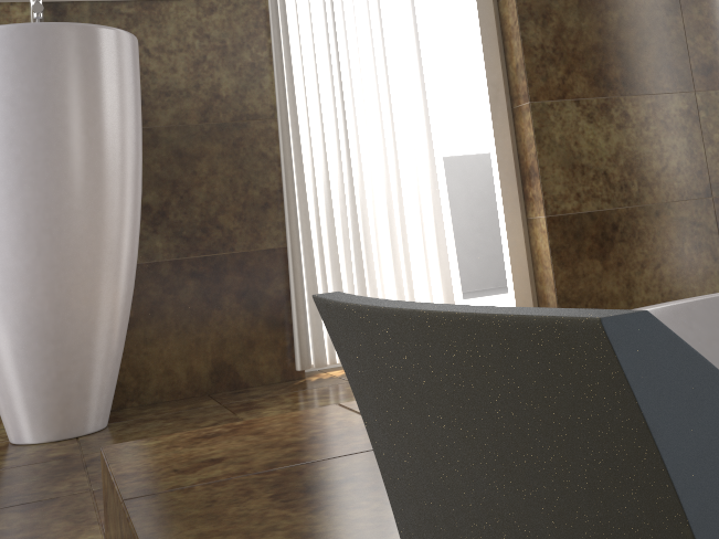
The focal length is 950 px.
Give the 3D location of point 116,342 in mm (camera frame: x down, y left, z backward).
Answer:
(156, 547, -2259)

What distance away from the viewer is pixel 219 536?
2.92 feet

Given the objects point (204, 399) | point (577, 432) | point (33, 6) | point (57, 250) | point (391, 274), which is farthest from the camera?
point (391, 274)

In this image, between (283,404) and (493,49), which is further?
(493,49)

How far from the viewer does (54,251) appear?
2106mm

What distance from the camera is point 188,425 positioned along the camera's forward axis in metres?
2.20

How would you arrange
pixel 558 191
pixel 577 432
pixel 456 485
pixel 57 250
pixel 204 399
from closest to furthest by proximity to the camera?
1. pixel 577 432
2. pixel 456 485
3. pixel 57 250
4. pixel 204 399
5. pixel 558 191

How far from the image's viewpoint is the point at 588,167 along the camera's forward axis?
9.84 feet

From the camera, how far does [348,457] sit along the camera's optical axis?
3.69 feet

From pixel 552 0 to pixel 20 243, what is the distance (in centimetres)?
179

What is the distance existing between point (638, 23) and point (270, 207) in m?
1.40

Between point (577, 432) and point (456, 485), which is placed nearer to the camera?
point (577, 432)

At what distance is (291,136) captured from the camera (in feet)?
8.82

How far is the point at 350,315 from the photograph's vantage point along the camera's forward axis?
1.62 feet

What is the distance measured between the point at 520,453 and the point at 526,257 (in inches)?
107

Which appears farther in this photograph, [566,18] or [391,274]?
[566,18]

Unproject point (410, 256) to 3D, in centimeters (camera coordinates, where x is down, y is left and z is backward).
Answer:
(-4, -15, -279)

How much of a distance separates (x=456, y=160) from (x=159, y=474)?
4654 mm

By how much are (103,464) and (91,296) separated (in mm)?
892

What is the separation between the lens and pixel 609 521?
34 centimetres

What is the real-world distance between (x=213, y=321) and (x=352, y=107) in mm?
697

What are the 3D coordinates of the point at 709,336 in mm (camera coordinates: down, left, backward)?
(98, -526, -1467)

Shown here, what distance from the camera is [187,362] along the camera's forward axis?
2.61 meters
